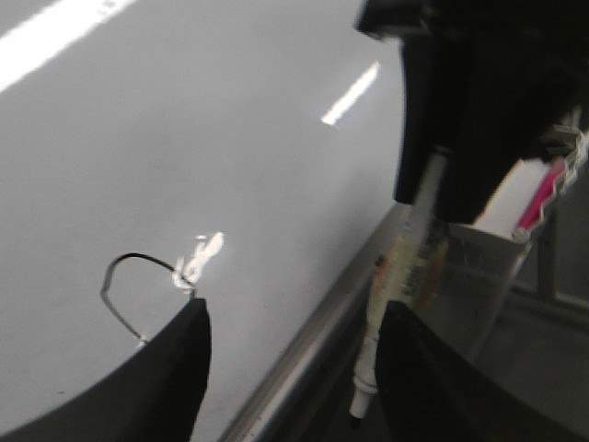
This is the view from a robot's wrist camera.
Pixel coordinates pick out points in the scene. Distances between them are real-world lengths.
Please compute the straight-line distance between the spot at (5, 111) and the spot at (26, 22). My estimate is 57 mm.
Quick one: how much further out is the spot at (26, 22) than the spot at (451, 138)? 93 mm more distance.
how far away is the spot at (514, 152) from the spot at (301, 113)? Roughly 180 mm in a straight line.
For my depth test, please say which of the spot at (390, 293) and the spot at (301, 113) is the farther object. The spot at (301, 113) is the farther one.
